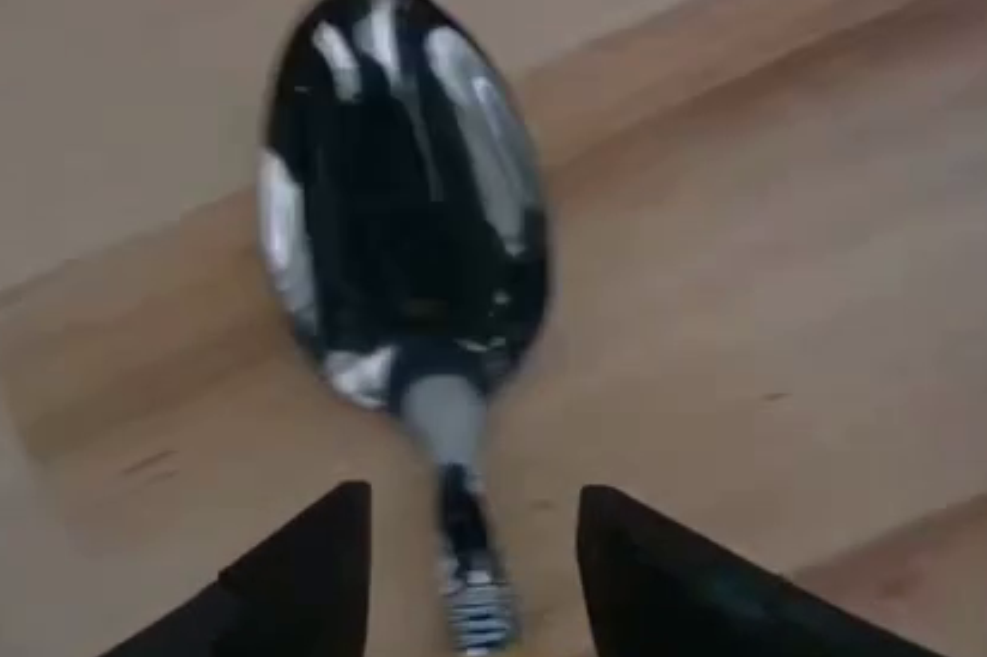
Compute the distance along the gripper's forward axis from the finger tips to the spoon located at column 410, row 217.
0.4 in.
Where's the spoon located at column 410, row 217 relative to the claw, left or right?
A: right B: left
B
To aim at the spoon located at column 410, row 217, must I shift up or down in what my camera sees?
A: down B: up
B
